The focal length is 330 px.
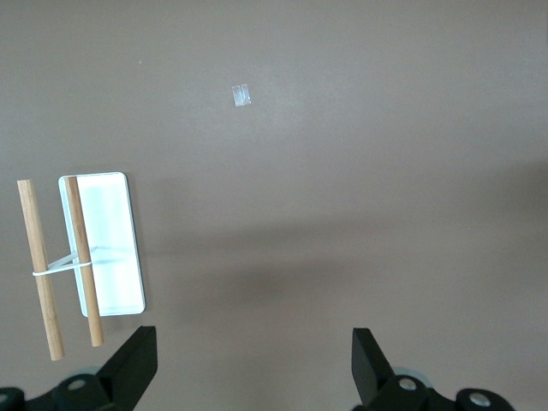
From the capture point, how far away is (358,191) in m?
0.54

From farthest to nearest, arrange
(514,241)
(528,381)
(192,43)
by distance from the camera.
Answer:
(528,381)
(514,241)
(192,43)

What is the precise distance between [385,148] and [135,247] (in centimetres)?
43.7

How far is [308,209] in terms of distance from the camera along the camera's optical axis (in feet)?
1.78

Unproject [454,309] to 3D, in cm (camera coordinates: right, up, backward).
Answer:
(30.8, -17.4, -57.1)

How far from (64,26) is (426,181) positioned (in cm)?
60.8

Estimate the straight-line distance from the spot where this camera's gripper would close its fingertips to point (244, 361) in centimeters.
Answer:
47.2

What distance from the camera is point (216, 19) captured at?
0.49 meters

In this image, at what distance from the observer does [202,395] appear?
59.5 cm

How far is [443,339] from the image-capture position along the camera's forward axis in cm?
58.0

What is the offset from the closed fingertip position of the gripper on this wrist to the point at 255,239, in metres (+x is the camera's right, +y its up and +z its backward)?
(-0.024, 0.012, -0.385)

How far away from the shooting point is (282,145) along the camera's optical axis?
0.53m

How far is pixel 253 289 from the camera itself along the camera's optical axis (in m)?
0.56

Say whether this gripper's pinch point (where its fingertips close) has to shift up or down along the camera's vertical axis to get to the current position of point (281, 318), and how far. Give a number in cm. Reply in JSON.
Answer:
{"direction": "down", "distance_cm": 12.7}

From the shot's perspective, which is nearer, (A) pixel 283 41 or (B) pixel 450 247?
(A) pixel 283 41

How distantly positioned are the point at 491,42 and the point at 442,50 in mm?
74

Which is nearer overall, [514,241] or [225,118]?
[225,118]

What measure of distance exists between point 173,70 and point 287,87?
0.18 meters

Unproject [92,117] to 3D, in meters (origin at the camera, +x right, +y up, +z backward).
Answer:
(-0.289, 0.143, -0.516)

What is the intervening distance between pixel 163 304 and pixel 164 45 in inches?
16.43

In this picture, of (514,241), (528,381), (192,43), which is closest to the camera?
(192,43)

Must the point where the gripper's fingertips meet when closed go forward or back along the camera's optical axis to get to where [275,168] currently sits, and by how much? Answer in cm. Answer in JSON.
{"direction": "forward", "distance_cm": 36.6}

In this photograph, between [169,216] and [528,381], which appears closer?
[169,216]

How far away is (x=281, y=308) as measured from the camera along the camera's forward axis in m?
0.57

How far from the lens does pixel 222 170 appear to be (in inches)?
20.89

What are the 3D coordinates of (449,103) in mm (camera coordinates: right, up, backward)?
(271, 166, -515)

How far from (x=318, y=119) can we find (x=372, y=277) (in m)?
0.28
